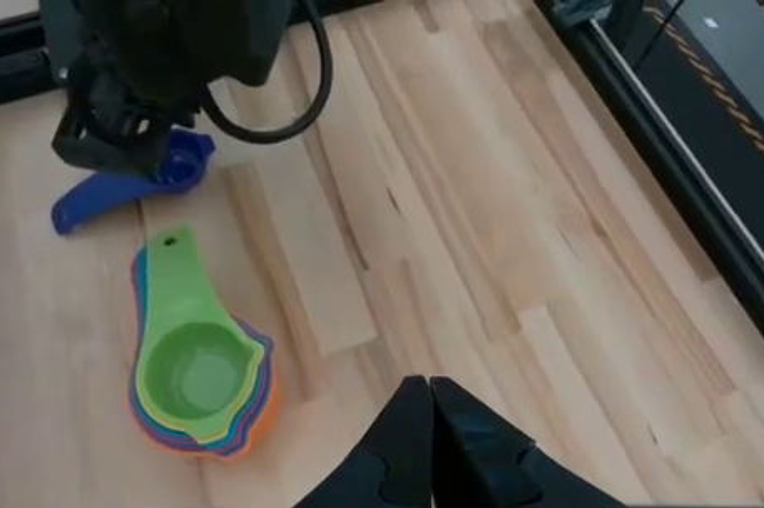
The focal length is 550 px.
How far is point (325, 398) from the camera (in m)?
0.361
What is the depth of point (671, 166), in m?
0.412
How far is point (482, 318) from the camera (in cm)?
38.4
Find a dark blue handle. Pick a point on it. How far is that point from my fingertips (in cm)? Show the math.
Where the fingertips would meet: at (432, 395), depth ≈ 10.9 cm
Dark blue handle: at (107, 191), depth ≈ 39.8 cm
Ahead = object depth - fingertip depth = 39.8 - 10.9 = 28.9 cm
Right of the fingertips ≈ -21.0 cm
Down from the fingertips ≈ -10.1 cm
Total distance = √(ahead² + right² + down²) = √(28.9² + (-21.0)² + (-10.1)²) = 37.1 cm
